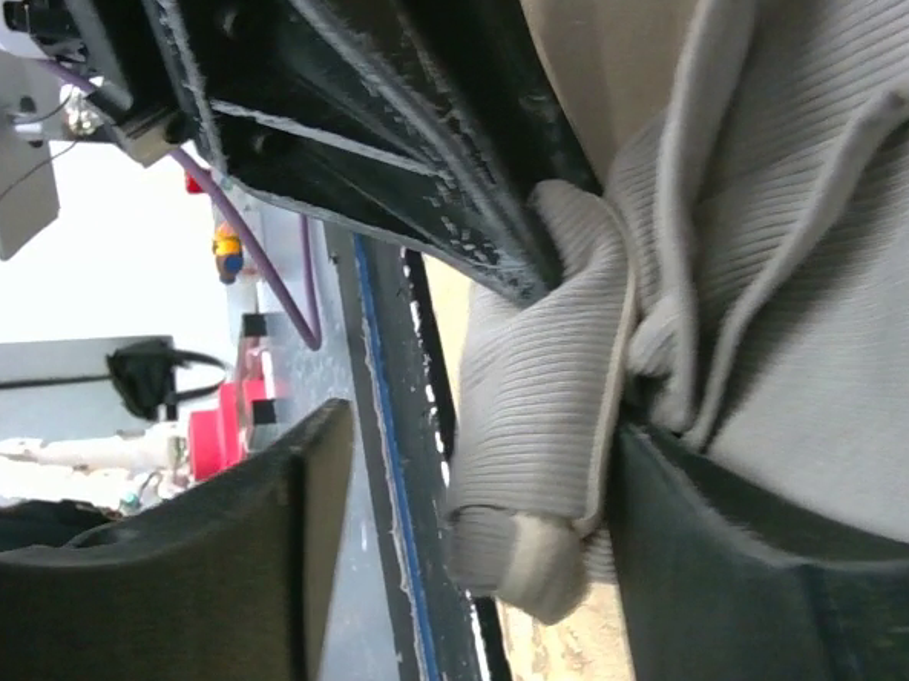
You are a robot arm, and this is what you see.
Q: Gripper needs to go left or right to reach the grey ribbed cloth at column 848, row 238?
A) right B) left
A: A)
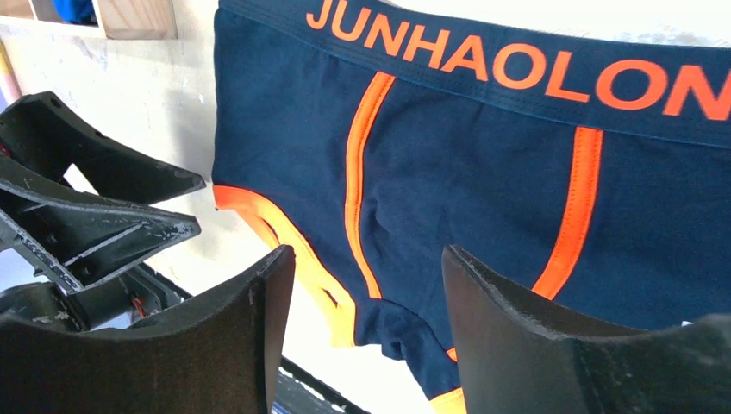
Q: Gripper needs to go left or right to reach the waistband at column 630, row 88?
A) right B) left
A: A)
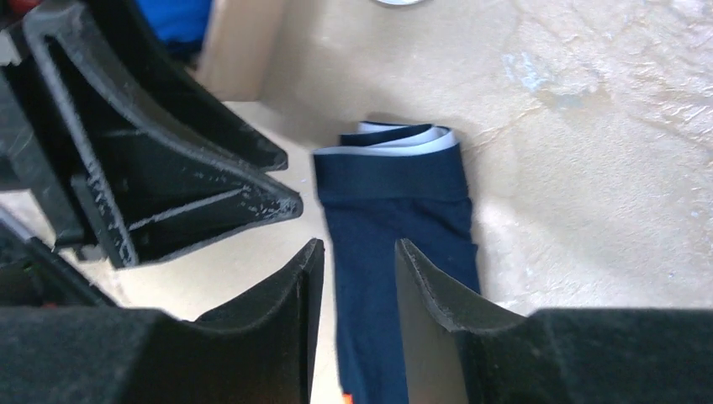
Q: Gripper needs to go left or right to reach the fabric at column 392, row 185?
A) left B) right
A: B)
